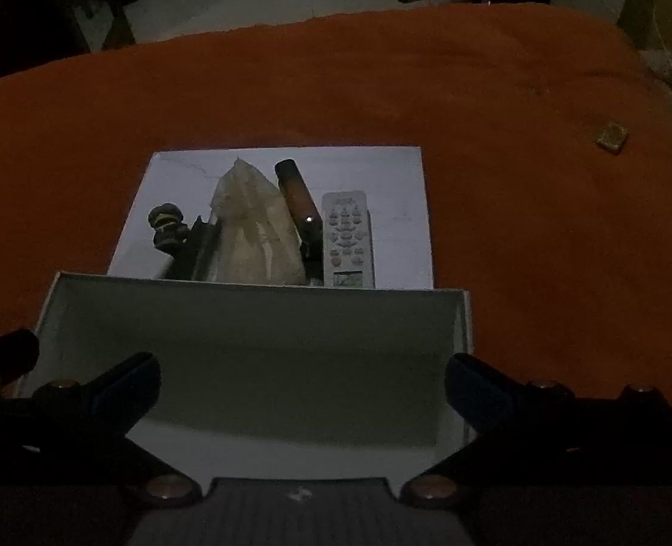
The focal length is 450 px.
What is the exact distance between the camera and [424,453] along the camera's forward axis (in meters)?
0.39

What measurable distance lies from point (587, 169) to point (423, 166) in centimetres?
24.2

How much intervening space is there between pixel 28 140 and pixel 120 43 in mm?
1188

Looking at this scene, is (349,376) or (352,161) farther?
(352,161)

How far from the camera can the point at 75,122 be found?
2.300 feet

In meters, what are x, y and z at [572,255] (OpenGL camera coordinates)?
(0.285, 0.019, -0.493)

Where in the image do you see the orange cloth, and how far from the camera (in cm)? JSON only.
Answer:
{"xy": [546, 205], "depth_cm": 53.1}

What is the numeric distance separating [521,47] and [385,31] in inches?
10.01

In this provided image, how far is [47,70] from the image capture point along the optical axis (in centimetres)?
82.2

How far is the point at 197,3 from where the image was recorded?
1.98 meters

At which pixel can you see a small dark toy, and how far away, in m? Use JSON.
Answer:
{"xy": [167, 226], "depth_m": 0.476}

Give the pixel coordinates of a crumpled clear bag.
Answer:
(255,230)

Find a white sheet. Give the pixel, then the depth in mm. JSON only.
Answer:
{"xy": [396, 182], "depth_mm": 521}

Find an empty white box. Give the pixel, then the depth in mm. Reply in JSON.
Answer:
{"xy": [258, 320], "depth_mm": 381}

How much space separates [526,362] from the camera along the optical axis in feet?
1.43

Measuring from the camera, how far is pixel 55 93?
2.502 ft

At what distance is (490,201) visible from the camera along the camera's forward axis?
1.769ft

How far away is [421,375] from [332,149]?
0.970ft

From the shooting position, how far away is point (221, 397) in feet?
1.41

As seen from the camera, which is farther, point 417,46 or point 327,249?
point 417,46

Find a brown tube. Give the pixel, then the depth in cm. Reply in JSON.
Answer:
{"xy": [296, 194], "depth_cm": 48.8}

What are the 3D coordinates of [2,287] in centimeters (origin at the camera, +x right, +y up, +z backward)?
(-47.6, -2.5, -52.4)

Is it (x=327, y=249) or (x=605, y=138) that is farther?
(x=605, y=138)
